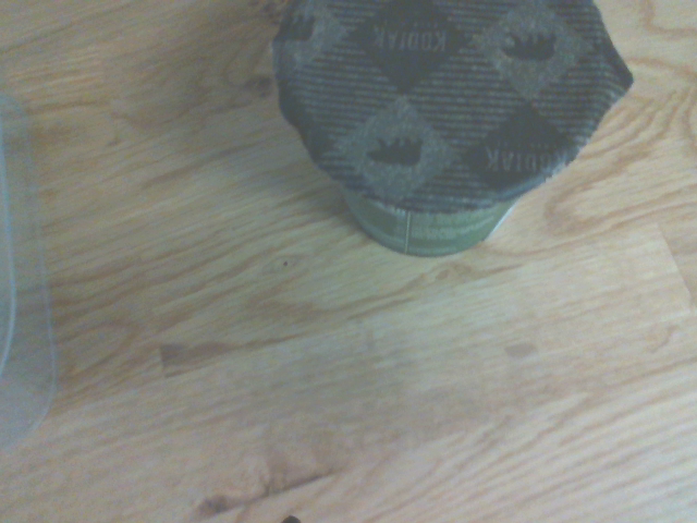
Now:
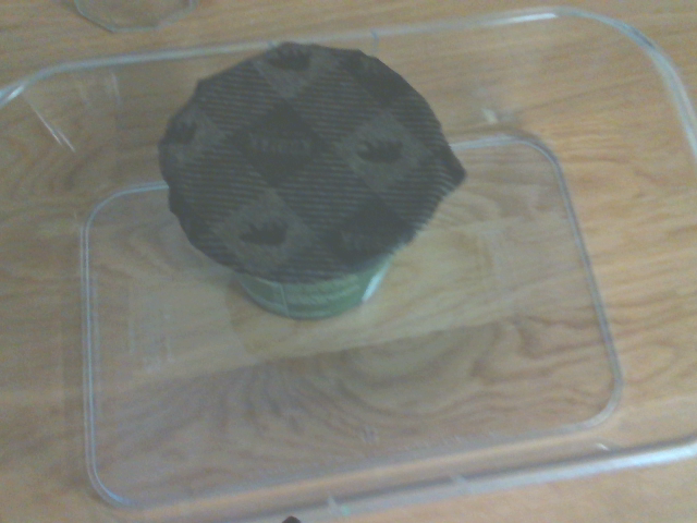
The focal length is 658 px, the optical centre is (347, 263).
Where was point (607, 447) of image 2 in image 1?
out of view
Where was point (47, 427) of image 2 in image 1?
out of view
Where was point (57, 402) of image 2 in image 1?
out of view
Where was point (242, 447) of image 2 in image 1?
out of view
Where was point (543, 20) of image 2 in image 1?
out of view
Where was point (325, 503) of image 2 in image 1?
out of view
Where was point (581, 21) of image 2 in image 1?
out of view
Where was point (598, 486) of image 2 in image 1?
out of view
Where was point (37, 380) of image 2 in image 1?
out of view
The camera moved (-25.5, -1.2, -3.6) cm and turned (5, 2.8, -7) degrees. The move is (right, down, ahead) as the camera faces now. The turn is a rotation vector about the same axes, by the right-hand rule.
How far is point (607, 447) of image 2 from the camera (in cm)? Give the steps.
Match in image 1: out of view, so can't triangulate
Depth ≈ 27.1 cm
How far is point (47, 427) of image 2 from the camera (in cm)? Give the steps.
Match in image 1: out of view, so can't triangulate
Depth ≈ 26.1 cm
